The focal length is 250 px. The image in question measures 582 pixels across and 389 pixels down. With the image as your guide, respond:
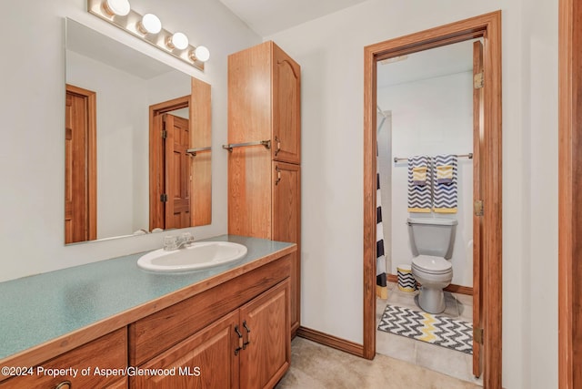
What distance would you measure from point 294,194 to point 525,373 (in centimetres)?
168

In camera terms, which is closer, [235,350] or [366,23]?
[235,350]

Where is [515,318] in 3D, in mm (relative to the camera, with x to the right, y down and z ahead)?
(1256, 693, 1394)

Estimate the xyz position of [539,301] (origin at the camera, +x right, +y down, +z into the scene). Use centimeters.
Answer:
(113, 48, 113)

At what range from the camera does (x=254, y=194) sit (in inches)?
68.4

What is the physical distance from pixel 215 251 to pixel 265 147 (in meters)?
0.74

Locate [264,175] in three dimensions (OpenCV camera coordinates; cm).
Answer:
(-18, -13, 169)

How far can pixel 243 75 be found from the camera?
1.75m

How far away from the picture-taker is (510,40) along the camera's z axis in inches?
54.5

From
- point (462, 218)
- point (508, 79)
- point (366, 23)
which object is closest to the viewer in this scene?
point (508, 79)

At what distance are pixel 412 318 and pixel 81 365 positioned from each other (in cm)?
250

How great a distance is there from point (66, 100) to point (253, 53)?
110cm

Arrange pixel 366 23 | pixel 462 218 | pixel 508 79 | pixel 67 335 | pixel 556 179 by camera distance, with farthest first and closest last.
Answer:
pixel 462 218, pixel 366 23, pixel 508 79, pixel 556 179, pixel 67 335

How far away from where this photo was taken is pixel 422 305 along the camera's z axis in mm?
2498

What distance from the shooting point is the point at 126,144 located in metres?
1.28

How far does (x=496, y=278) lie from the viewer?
1408 millimetres

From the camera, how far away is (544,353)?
1.07 meters

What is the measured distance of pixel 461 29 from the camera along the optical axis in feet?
4.82

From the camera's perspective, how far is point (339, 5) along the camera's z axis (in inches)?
70.9

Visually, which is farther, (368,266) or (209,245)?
(368,266)

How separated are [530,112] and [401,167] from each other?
1813mm

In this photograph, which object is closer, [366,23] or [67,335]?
[67,335]

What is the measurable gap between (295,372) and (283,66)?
208cm
